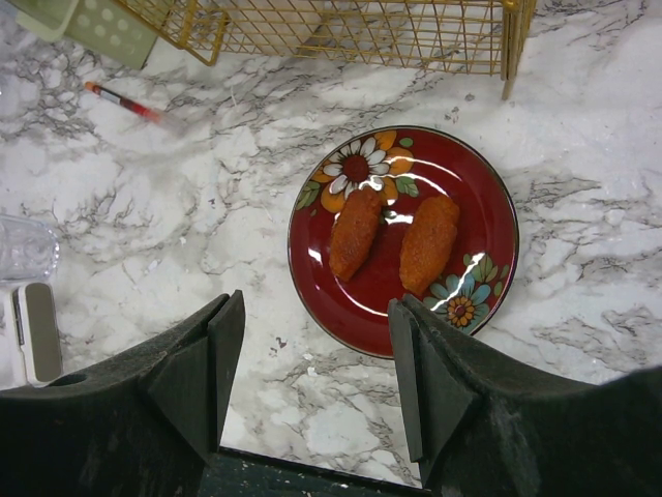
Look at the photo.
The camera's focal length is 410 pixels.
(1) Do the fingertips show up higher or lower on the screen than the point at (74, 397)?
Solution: Higher
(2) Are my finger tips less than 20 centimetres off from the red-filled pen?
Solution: No
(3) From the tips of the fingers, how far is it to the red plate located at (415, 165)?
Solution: 16.9 centimetres
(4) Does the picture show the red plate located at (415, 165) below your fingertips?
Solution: No
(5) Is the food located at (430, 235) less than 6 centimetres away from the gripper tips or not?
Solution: No
